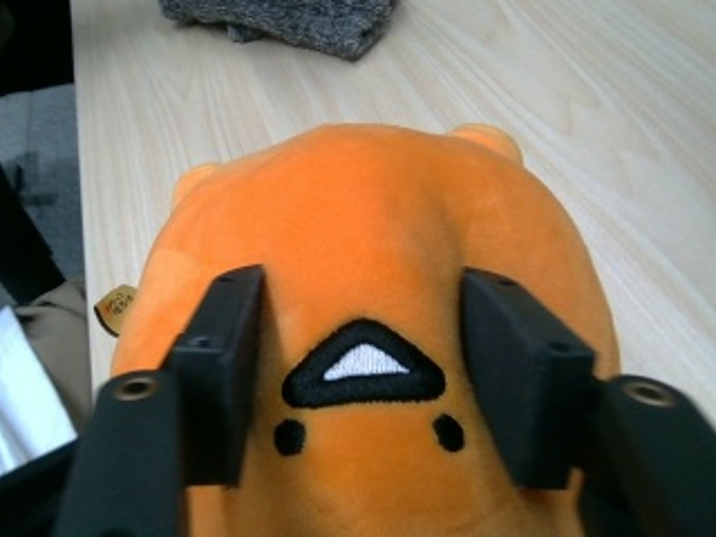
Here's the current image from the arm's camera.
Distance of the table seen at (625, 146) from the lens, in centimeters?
22.8
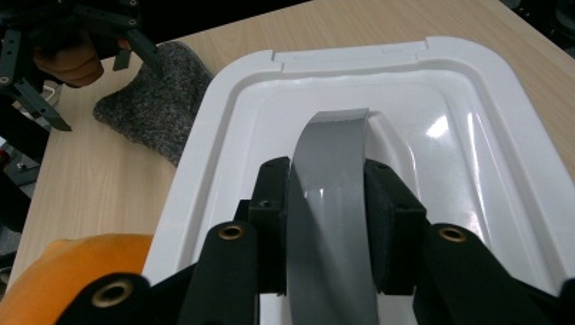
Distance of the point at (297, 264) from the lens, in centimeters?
8.2
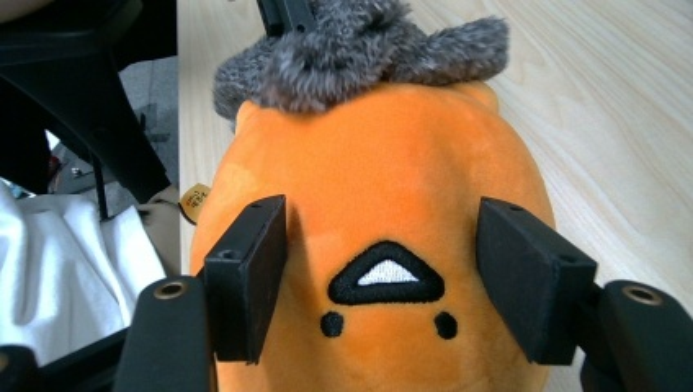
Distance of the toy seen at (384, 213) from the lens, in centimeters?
9.2
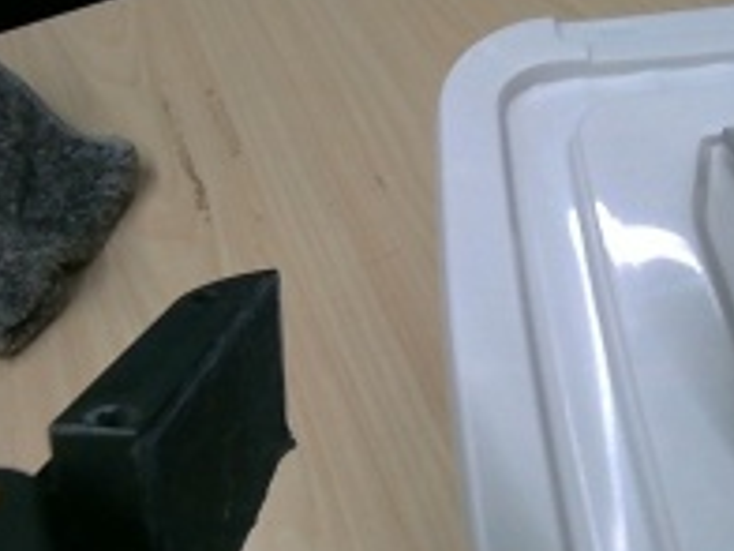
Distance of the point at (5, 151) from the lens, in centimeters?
40.1
